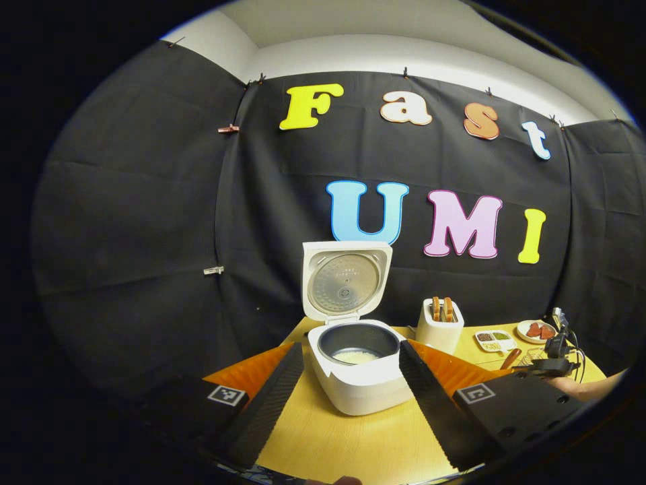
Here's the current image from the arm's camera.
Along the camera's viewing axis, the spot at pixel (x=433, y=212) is 792 mm out.
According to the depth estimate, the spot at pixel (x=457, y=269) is 783 mm from the camera.
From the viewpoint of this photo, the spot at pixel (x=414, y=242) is 817 mm away.
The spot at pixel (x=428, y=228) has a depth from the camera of 802 mm.
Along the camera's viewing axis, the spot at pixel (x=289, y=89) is 831 mm out.
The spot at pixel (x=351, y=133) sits 820 mm from the camera.
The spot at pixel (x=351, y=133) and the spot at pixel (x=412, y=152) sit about 279 mm from each other.
